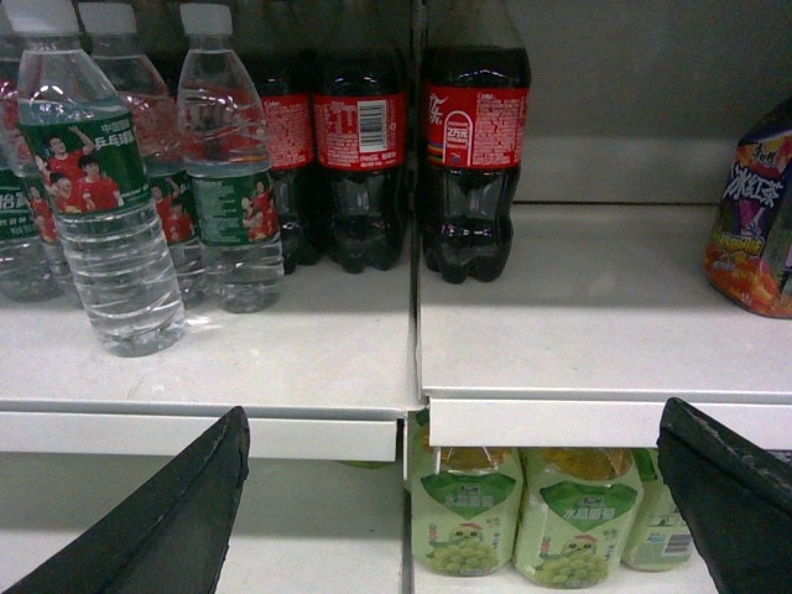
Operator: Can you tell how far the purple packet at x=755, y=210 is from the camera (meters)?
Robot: 0.376 m
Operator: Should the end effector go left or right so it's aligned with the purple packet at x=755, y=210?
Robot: right
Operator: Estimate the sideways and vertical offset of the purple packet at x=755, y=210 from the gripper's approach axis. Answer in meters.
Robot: 0.255 m right, 0.053 m down
